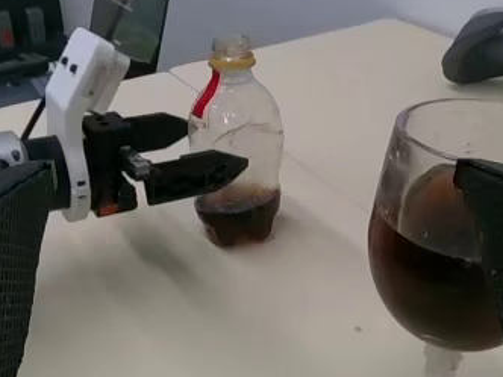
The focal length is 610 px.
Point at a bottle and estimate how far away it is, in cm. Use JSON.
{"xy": [235, 115], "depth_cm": 40.4}
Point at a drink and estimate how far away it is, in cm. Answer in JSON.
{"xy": [235, 214], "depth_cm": 42.8}
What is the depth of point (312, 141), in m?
0.57
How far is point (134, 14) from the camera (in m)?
1.09
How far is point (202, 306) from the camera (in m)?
0.38
